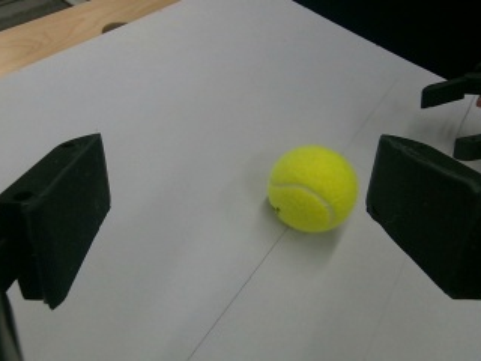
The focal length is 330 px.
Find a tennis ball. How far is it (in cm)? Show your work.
Location: (311, 191)
Edges: (271, 175), (354, 203)
Size in the image = √((354 - 271)² + (203 - 175)²) = 88 px
Physical size ≈ 6.2 cm
Depth = focal length · physical size / size in the image = 330 · 6.2 / 88 = 23.2 cm
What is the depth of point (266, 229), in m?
0.264
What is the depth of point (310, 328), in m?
0.224
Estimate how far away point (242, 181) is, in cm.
28.9
